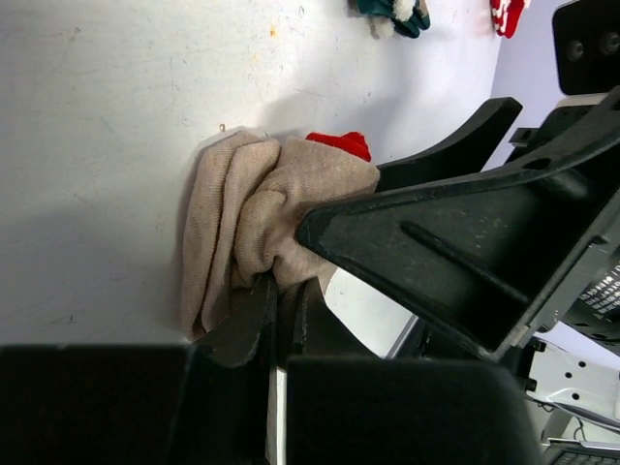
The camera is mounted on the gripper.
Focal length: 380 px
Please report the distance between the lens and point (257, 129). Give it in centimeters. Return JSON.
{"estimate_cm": 14.8}
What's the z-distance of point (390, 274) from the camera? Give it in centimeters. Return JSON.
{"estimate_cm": 13.1}
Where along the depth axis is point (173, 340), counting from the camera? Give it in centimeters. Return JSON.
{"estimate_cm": 13.7}
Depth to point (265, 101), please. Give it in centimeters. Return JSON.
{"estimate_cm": 14.8}
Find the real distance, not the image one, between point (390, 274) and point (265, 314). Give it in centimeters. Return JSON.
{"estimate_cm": 5.1}
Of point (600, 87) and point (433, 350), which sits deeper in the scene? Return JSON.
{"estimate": "point (433, 350)"}
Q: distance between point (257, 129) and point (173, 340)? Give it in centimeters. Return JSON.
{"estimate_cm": 8.5}
